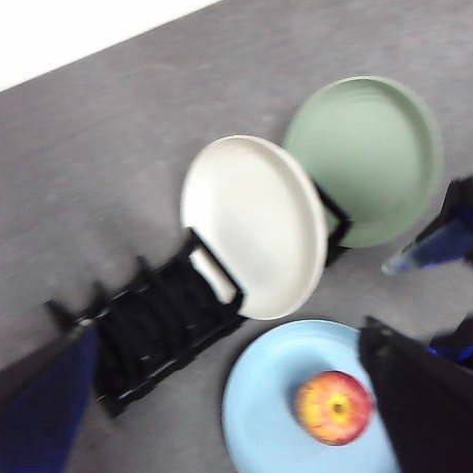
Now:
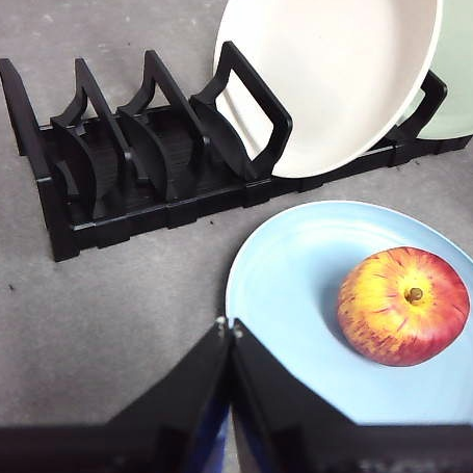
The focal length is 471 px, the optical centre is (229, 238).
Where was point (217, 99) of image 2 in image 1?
[190, 255]
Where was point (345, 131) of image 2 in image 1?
[281, 286]
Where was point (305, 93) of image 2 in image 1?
[250, 250]
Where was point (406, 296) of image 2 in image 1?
[333, 409]
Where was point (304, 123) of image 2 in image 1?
[254, 272]
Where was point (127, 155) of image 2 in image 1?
[143, 359]
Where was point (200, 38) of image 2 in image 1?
[165, 179]
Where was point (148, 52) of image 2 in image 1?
[136, 257]
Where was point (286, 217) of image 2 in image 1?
[255, 349]
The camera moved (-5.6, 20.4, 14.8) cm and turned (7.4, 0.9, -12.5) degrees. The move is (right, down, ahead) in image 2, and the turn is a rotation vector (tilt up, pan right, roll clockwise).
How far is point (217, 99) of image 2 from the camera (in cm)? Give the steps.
In image 1: (190, 255)
Lens distortion: small
With the camera's turn undone = (190, 255) rotated by (-7.4, -0.9, 12.5) degrees = (173, 306)
Shift in y = 306 − 99 = 207 px
Pixels from centre = 306 − 238 = 68 px
Depth = (focal length × move down − pixels from centre × move ahead) ÷ shift = (471 × 20.4 − 68 × 14.8) ÷ 207 = (9608.4 − 1006.4) ÷ 207 = 8602 ÷ 207 = 41.6 cm
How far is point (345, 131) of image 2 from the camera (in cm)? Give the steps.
In image 1: (281, 286)
Lens distortion: small
With the camera's turn undone = (281, 286) rotated by (-7.4, -0.9, 12.5) degrees = (256, 358)
Shift in y = 358 − 131 = 227 px
Pixels from centre = 358 − 238 = 120 px
Depth = (focal length × move down − pixels from centre × move ahead) ÷ shift = (471 × 20.4 − 120 × 14.8) ÷ 227 = (9608.4 − 1776) ÷ 227 = 7832.4 ÷ 227 = 34.5 cm
